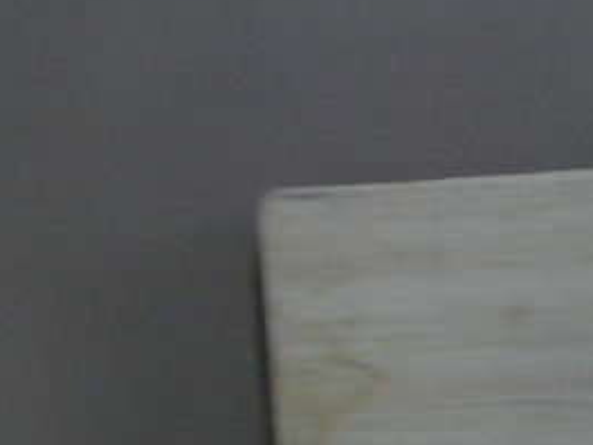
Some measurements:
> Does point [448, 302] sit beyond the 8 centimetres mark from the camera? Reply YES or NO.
YES
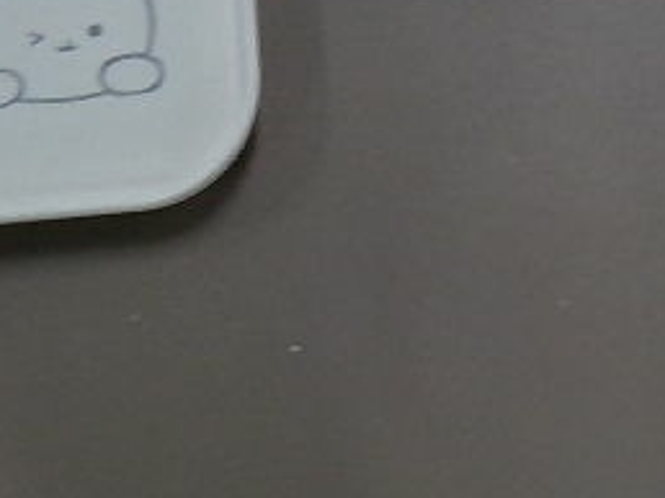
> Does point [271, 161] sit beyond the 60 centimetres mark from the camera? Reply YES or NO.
NO
